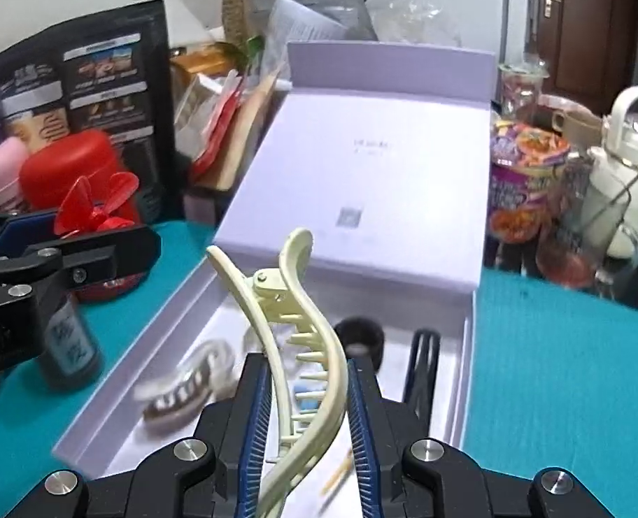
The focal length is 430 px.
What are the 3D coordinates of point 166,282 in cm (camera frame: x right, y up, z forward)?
(-15.2, -2.3, 41.1)

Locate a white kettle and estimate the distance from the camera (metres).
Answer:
(625,175), 0.362 metres

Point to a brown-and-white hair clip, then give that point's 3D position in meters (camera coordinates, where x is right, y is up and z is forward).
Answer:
[178,391], at (-0.095, -0.091, 0.273)

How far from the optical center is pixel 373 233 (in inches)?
13.43

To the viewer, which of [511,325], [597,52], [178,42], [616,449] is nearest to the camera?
[616,449]

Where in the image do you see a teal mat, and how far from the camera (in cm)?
(583, 405), 27.2 cm

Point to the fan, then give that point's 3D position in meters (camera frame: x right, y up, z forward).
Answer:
[75, 209], at (-0.094, 0.019, 0.148)

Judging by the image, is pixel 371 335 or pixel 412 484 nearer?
pixel 412 484

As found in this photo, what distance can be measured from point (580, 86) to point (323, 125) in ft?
11.98

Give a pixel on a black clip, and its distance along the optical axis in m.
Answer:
[419, 363], 0.287 m

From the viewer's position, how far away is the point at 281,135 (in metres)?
0.42

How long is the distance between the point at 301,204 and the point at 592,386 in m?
0.29

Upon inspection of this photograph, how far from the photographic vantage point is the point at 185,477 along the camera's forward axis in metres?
0.07

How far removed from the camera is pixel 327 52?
1.398 ft

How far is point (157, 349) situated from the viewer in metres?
0.30

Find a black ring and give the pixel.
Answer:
(359, 332)

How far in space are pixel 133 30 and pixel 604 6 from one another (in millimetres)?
3748

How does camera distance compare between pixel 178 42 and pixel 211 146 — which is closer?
pixel 211 146

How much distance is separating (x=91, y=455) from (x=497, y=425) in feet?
0.92

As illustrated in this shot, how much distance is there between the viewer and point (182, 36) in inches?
21.25

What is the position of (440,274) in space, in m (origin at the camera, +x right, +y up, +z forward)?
(0.091, -0.012, 0.314)

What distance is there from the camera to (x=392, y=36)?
0.62 m

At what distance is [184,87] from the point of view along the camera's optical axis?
533 millimetres
